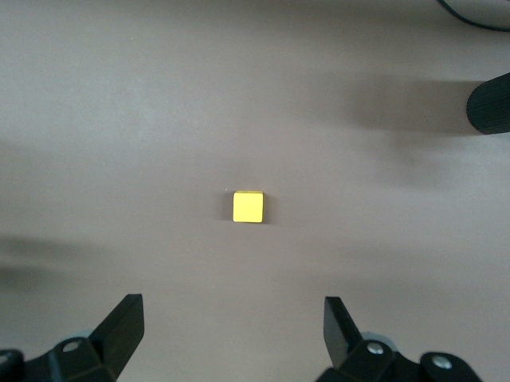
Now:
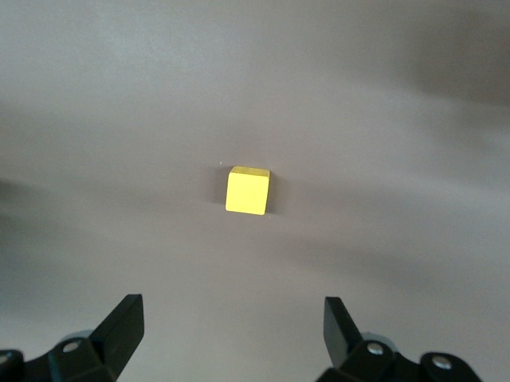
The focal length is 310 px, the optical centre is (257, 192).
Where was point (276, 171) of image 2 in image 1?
[267, 191]
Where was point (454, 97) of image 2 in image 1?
[385, 129]
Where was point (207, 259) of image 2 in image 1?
[220, 266]
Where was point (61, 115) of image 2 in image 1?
[106, 164]
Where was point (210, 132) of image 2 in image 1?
[217, 167]
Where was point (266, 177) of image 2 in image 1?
[261, 194]
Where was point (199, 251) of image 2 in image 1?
[213, 260]
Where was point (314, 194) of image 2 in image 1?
[297, 206]
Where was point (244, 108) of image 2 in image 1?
[240, 148]
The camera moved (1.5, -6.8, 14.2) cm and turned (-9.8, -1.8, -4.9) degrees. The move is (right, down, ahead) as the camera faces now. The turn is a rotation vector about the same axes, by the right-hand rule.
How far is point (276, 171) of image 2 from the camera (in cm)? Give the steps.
Match in image 1: (267, 191)
Lens distortion: small
Corrected for the turn = (267, 191) rotated by (9.8, 1.8, 4.9) degrees = (279, 139)
Shift in y = 139 - 171 = -32 px
Pixels from centre = 139 - 192 = -53 px
Depth = (focal length * move down - pixels from centre * move ahead) / shift = (310 * (-6.8) - (-53) * 14.2) / (-32) = (-2108 - (-752.6)) / (-32) = -1355.4 / (-32) = 42.4 cm
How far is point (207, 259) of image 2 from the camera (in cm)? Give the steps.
Match in image 1: (220, 266)
Lens distortion: small
Corrected for the turn = (220, 266) rotated by (9.8, 1.8, 4.9) degrees = (227, 209)
Shift in y = 209 - 259 = -50 px
Pixels from centre = 209 - 192 = 17 px
Depth = (focal length * move down - pixels from centre * move ahead) / shift = (310 * (-6.8) - 17 * 14.2) / (-50) = (-2108 - 241.4) / (-50) = -2349.4 / (-50) = 47.0 cm
